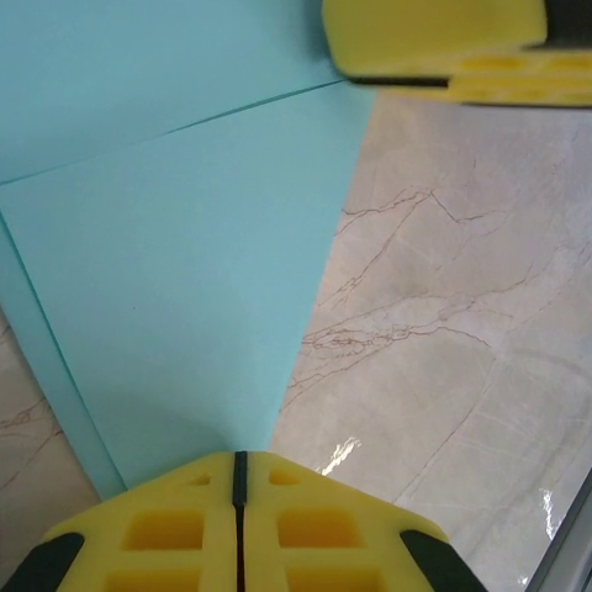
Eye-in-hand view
gap fingertips the thin light-blue paper sheet at pixel (21, 89) (centimetres) = 7.6
